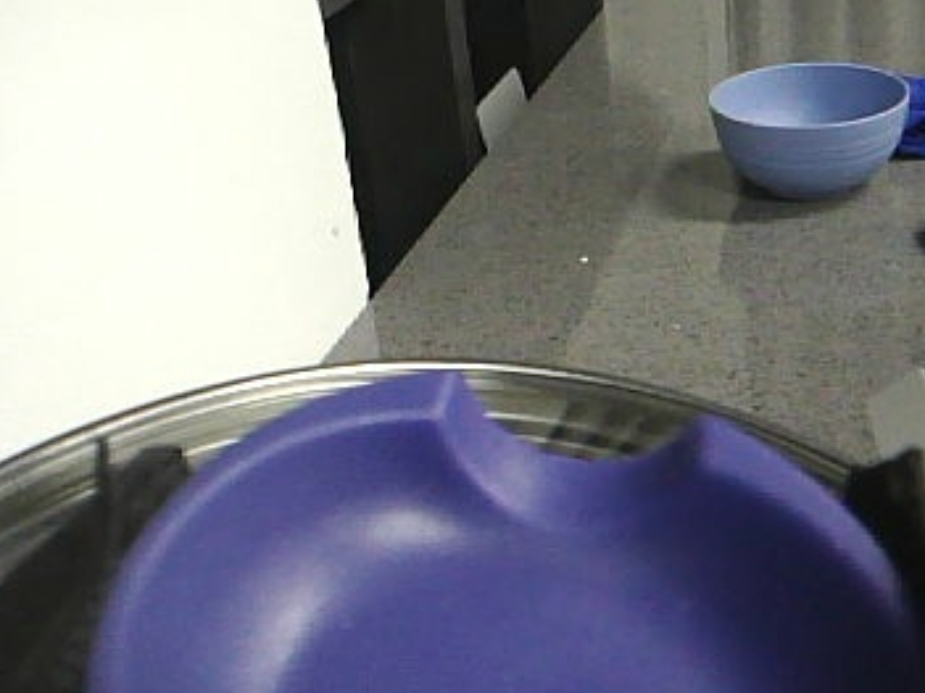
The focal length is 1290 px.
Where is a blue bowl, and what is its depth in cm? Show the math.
Position in the image: (791, 140)
Edge pixels: (718, 130), (902, 130)
Apparent size = 902 - 718 = 184 px
True size ≈ 12.8 cm
Distance = focal length · true size / apparent size = 1290 · 12.8 / 184 = 89.7 cm
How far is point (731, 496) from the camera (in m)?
0.09
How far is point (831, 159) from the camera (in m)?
0.91
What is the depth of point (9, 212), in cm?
52.3
